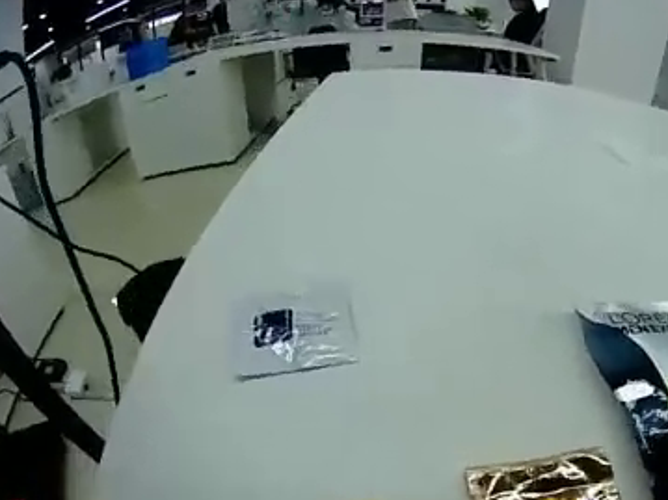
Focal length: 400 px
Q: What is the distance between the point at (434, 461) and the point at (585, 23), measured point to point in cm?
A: I get 269.5 cm.
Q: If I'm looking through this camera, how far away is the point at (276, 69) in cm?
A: Around 301.5 cm.
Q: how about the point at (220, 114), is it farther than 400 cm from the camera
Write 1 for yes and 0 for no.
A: 0
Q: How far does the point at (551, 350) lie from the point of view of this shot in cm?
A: Its depth is about 17.3 cm.
